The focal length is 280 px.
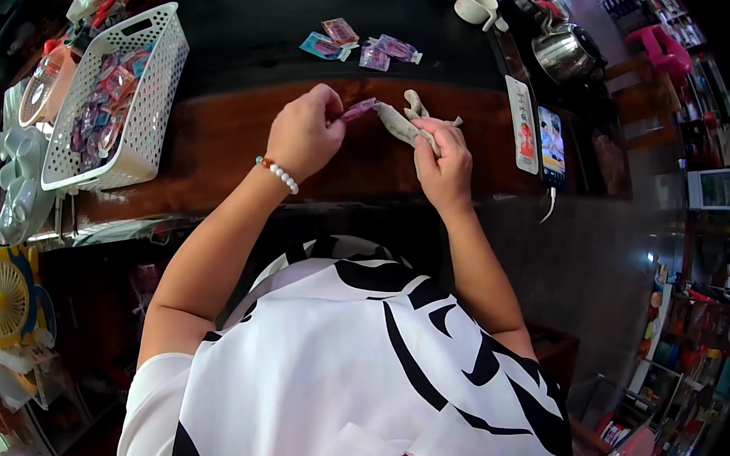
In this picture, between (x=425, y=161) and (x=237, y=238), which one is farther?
(x=425, y=161)

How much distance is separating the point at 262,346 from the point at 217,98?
0.394 m

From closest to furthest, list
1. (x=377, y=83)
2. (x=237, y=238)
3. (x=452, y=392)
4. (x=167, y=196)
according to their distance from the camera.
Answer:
(x=452, y=392), (x=237, y=238), (x=167, y=196), (x=377, y=83)

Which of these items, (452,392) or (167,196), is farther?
(167,196)

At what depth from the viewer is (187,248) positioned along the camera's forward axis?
24.1 centimetres

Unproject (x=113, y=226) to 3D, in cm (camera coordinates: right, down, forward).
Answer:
(-50.0, -1.6, 38.6)

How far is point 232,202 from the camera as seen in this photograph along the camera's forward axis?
26.1 centimetres

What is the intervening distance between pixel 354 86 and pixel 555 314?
63.09 inches

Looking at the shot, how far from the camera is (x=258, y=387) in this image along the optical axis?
0.160 m

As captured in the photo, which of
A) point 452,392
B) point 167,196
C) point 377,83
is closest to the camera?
point 452,392

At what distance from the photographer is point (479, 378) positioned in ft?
0.649

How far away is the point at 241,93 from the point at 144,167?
0.193m

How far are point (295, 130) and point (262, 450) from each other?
0.284 m

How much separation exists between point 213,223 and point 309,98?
169 millimetres

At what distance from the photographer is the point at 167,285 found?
22.7cm

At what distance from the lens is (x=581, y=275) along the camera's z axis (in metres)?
1.245

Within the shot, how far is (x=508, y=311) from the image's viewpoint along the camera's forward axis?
0.330 metres

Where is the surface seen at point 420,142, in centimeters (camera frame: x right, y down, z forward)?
(7.3, -11.1, 34.6)

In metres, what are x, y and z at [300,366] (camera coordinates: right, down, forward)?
(-0.045, 0.101, 0.180)

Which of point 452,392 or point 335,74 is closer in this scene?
point 452,392

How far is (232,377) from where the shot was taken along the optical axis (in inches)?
6.41

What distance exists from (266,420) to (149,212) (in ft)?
1.164

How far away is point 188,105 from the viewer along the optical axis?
37.0 cm
